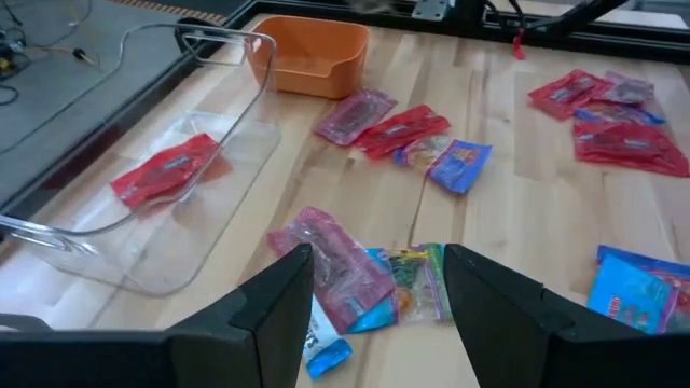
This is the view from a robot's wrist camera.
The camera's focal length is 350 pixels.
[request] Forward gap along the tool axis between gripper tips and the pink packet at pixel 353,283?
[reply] ~0.142 m
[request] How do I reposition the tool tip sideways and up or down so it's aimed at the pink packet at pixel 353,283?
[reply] left 0.007 m, down 0.105 m
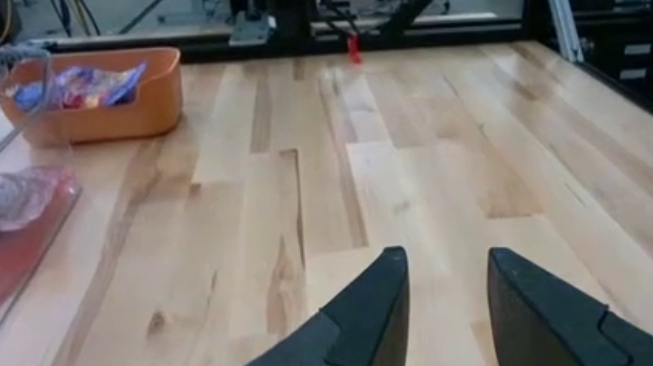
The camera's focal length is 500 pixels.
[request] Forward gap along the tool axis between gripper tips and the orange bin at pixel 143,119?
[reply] ~0.359 m
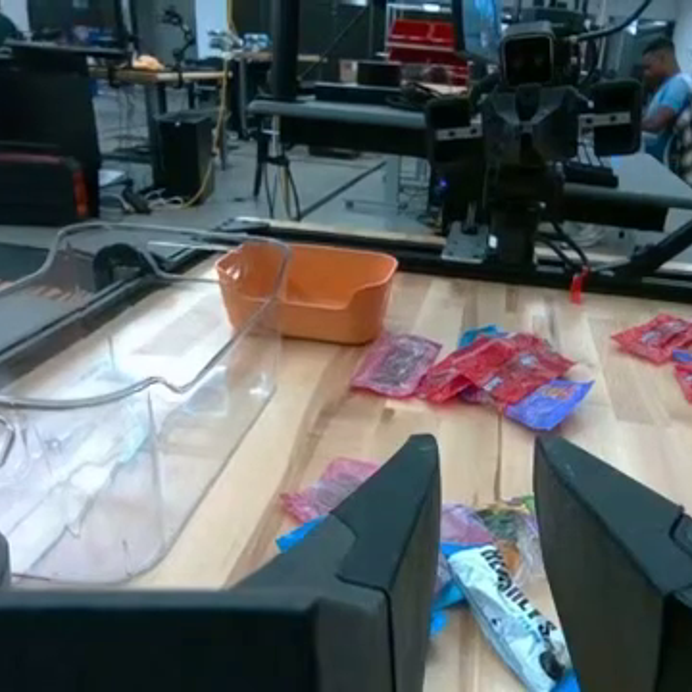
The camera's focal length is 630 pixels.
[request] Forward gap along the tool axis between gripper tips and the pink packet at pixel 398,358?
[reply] ~0.398 m
